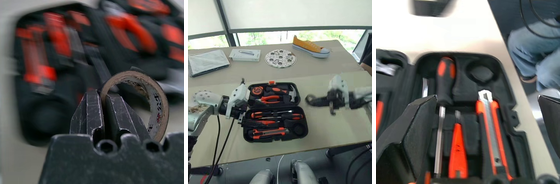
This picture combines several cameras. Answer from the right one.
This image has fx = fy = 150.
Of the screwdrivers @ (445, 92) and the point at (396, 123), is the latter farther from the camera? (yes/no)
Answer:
No
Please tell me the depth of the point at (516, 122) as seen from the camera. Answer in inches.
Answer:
Looks like 7.2 inches.
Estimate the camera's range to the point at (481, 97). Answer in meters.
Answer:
It's 0.212 meters away.
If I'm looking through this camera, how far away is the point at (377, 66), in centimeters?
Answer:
Around 22.9 centimeters.
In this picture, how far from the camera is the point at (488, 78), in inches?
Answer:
The point at (488, 78) sits about 9.3 inches away.
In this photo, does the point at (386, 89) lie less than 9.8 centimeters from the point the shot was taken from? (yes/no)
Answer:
No
